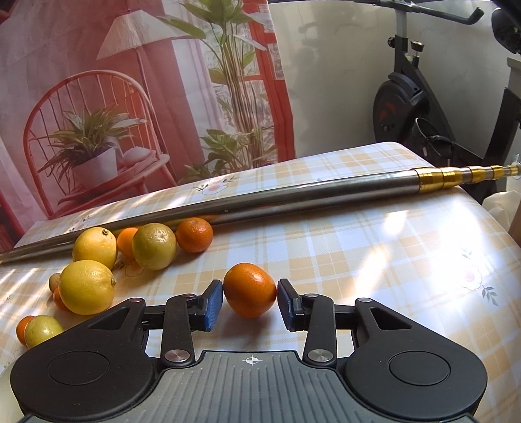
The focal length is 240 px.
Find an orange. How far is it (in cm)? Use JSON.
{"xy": [250, 290], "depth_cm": 13.5}
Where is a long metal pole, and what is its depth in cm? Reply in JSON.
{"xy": [312, 196], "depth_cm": 24.3}
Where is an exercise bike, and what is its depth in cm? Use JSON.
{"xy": [407, 113], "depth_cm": 70.7}
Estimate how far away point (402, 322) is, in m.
0.067
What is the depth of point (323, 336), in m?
0.067
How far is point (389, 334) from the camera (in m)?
0.061
